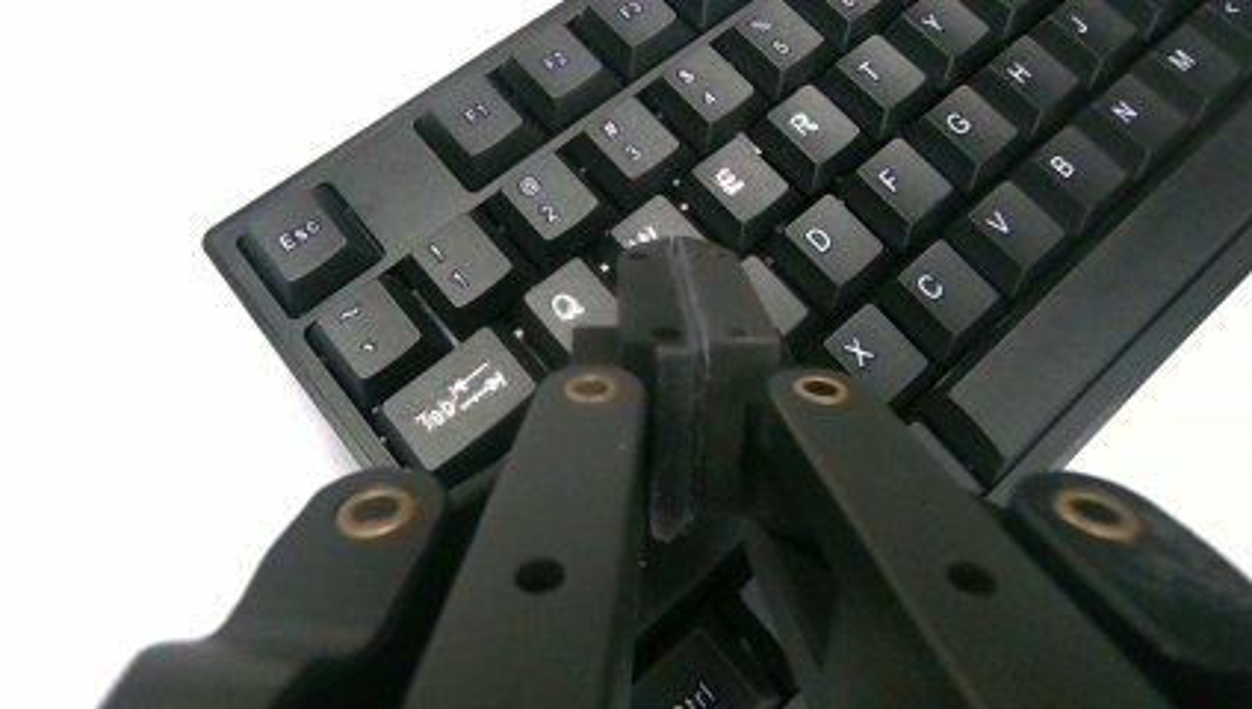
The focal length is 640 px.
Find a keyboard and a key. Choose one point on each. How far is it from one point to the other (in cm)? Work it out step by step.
Keyboard: at (967, 184), depth ≈ 11.7 cm
Key: at (311, 252), depth ≈ 10.8 cm
Offset in the image plane ≈ 11.7 cm
Depth offset = 11.7 - 10.8 = 0.9 cm
Straight-line distance = sqrt(offset in the image plane^2 + depth offset^2) = sqrt(11.7^2 + 0.9^2) = 11.7 cm
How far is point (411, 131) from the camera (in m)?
0.119
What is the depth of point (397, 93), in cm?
14.2
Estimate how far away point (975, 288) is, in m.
0.111
